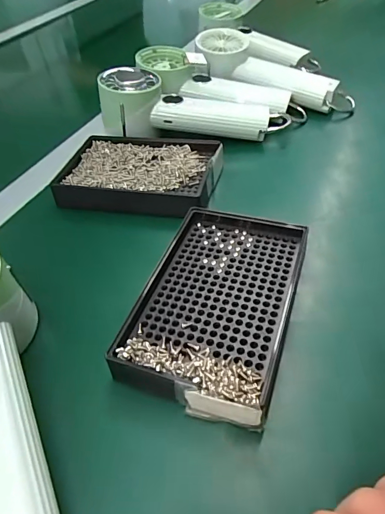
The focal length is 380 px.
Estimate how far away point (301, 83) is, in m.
0.429
